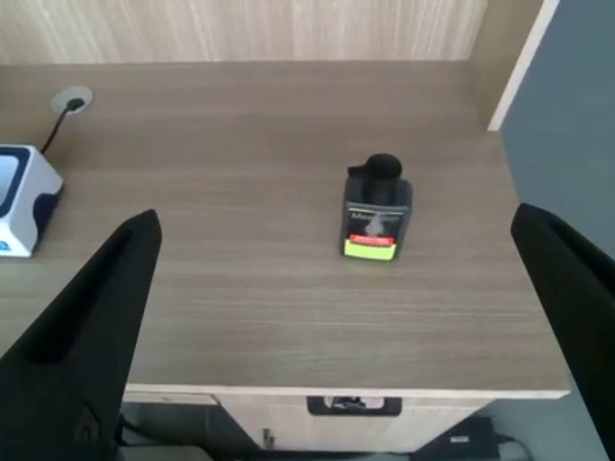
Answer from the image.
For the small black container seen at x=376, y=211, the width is 59 millimetres.
